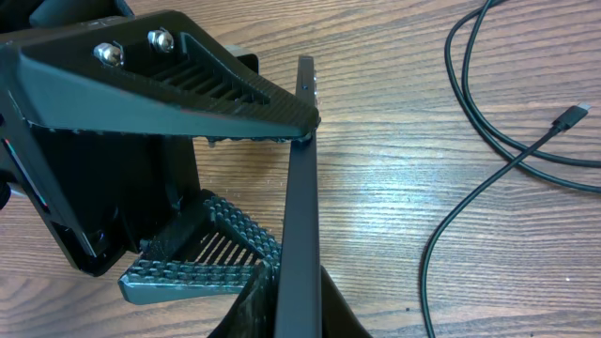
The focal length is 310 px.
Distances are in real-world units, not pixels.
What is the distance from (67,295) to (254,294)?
328 millimetres

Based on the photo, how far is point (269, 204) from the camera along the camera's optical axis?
0.922 ft

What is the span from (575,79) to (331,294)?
31.0 cm

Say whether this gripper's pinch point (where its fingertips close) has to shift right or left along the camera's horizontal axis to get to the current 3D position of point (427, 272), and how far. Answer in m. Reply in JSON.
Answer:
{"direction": "right", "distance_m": 0.103}

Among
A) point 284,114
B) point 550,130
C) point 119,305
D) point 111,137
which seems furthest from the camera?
point 119,305

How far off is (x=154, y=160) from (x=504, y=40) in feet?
1.02

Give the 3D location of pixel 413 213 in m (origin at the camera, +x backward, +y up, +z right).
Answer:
(-0.253, -0.038, 0.097)

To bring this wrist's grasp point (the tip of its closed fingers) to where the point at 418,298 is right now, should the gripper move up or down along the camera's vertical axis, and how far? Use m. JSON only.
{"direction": "down", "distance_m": 0.067}

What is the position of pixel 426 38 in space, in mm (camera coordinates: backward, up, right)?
(-294, 125, 126)

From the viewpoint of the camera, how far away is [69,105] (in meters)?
0.08

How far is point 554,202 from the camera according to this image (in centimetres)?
23.4

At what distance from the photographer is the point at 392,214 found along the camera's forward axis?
256 millimetres

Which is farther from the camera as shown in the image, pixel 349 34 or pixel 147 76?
pixel 349 34

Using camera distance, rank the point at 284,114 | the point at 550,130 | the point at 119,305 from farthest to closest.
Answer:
the point at 119,305 → the point at 550,130 → the point at 284,114

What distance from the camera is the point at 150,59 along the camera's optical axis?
0.10m

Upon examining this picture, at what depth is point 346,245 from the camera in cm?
25.7

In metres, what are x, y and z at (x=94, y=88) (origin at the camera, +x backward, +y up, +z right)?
(-0.077, 0.020, -0.052)

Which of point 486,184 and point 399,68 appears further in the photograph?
point 399,68

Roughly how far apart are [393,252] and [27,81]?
244 mm

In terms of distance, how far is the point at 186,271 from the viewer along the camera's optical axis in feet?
0.45

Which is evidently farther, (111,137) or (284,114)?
(111,137)

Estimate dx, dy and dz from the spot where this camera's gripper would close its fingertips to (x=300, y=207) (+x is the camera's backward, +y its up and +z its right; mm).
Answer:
(17, 25, 1)

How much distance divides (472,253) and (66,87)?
0.27 m

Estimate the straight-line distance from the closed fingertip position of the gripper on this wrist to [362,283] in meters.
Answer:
0.17

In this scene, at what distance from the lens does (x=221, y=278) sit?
0.14m

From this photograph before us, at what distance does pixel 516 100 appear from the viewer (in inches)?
10.25

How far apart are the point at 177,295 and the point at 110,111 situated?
8.9 centimetres
